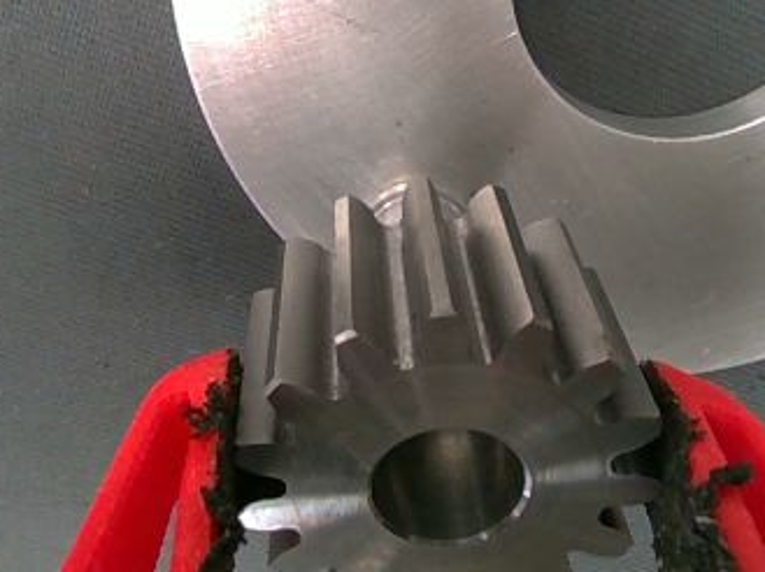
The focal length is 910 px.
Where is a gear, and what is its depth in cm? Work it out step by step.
Position in the image: (447, 405)
Endpoints: (243, 390), (656, 418)
Size in the image = sqrt((656 - 243)^2 + (418 - 390)^2) = 414 px
Actual size ≈ 3.8 cm
Depth = focal length * actual size / size in the image = 910 * 3.8 / 414 = 8.4 cm
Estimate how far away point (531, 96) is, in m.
0.124
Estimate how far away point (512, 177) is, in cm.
12.9
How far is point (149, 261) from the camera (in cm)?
13.9
